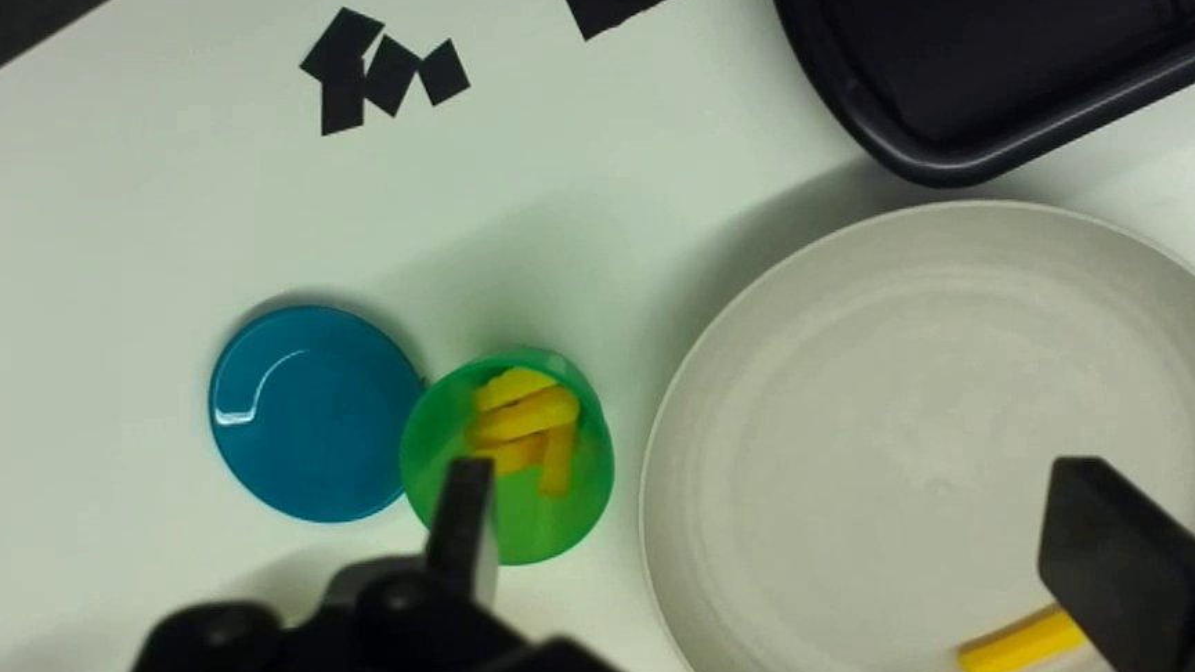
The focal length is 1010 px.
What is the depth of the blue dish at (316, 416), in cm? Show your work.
Real size ~ 9.8 cm
Opposite edges: (289, 516), (334, 308)
Size in pixels = sqrt((334 - 289)**2 + (516 - 308)**2) = 213 px
Distance = focal length * real size / size in pixels = 1010 * 9.8 / 213 = 46.5 cm
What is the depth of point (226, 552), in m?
0.472
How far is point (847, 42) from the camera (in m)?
0.378
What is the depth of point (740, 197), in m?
0.405
